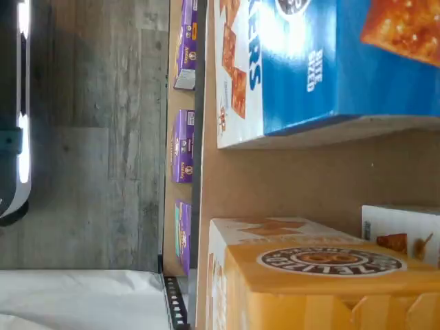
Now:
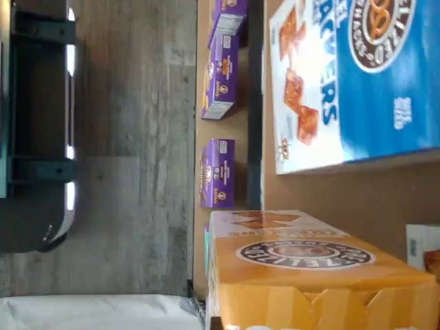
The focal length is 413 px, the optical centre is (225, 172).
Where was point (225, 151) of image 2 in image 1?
[193, 123]
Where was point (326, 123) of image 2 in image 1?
[252, 87]
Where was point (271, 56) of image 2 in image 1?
[214, 10]
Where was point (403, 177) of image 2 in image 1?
[361, 153]
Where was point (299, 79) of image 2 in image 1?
[233, 36]
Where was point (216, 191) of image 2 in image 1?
[183, 165]
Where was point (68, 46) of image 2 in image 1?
[20, 4]
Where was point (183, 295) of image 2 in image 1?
[153, 270]
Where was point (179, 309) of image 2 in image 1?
[147, 284]
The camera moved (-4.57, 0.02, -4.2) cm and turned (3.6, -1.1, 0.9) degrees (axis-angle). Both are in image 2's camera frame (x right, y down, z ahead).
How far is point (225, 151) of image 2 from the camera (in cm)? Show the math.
Same point in image 1: (193, 123)
Lens distortion: small
Without the rotation = (193, 123) rotated by (-3.6, 1.1, -0.9) degrees = (201, 150)
Disparity in x = 201 - 225 = -24 px
Pixels from centre = 201 - 225 = -24 px
Depth = (focal length * move right - pixels from centre * move ahead) / disparity = (413 * (-4.57) - (-24) * (-4.2)) / (-24) = (-1887.41 - 100.8) / (-24) = -1988.21 / (-24) = 82.8 cm
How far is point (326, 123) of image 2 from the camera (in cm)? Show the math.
Same point in image 1: (252, 87)
Lens distortion: small
Without the rotation = (252, 87) rotated by (-3.6, 1.1, -0.9) degrees = (259, 113)
Disparity in x = 259 - 326 = -67 px
Pixels from centre = 259 - 225 = 34 px
Depth = (focal length * move right - pixels from centre * move ahead) / disparity = (413 * (-4.57) - 34 * (-4.2)) / (-67) = (-1887.41 - (-142.8)) / (-67) = -1744.61 / (-67) = 26.0 cm
